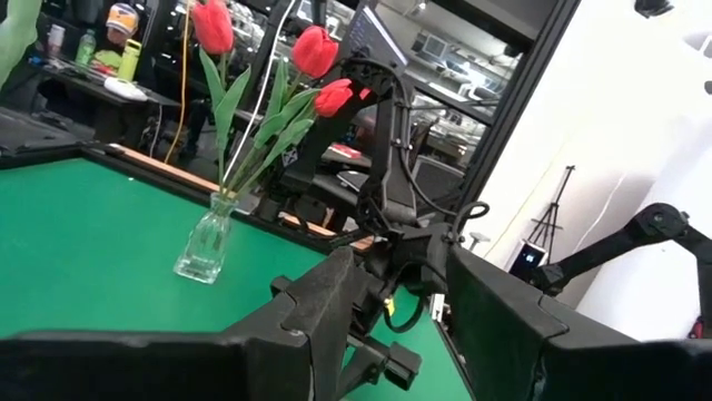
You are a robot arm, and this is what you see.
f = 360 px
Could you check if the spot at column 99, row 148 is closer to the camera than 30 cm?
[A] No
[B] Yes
[A]
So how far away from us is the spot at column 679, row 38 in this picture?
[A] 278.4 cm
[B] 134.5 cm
[A]
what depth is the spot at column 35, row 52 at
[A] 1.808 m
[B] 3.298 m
[A]
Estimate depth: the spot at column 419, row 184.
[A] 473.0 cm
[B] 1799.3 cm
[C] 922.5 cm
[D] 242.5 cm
[D]
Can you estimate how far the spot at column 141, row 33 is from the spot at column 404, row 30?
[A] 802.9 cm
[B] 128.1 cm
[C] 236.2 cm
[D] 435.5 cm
[C]
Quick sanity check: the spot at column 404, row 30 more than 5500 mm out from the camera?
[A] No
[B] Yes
[A]
